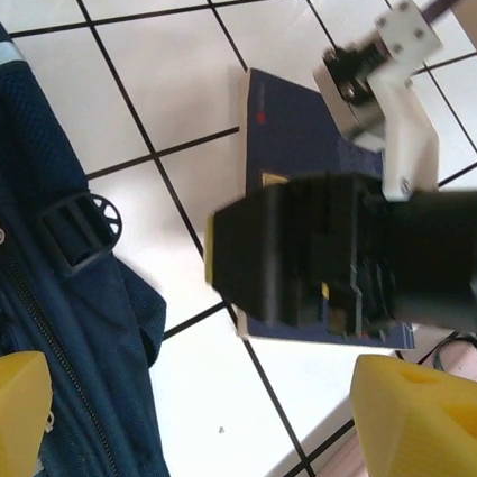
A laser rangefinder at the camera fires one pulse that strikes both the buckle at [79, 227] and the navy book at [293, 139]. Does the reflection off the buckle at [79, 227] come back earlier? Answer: Yes.
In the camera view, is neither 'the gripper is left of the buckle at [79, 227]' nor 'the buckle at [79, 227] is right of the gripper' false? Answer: No.
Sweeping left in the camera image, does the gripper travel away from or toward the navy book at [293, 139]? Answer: Away from.
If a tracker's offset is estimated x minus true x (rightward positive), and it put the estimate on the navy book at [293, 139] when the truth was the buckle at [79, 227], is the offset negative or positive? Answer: Positive.
